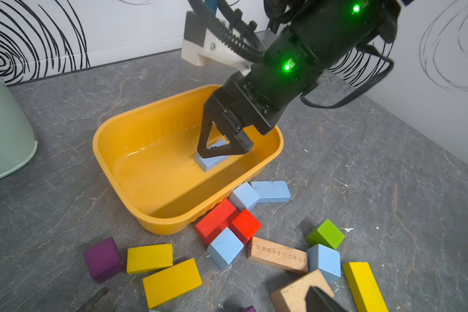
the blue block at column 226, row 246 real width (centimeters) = 3.7
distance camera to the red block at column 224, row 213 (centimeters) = 27.9
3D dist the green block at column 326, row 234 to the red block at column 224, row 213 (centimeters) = 13.8
